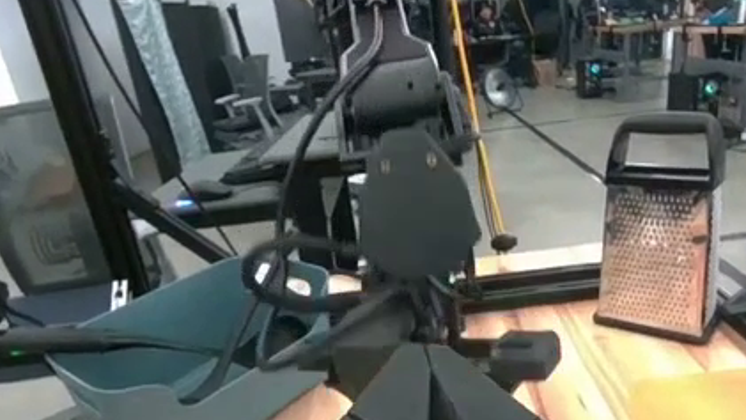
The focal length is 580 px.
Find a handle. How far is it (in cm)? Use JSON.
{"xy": [676, 123], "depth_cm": 59.2}
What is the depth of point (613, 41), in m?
6.185
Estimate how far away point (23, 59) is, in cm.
507.8
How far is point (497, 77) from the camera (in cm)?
655.5
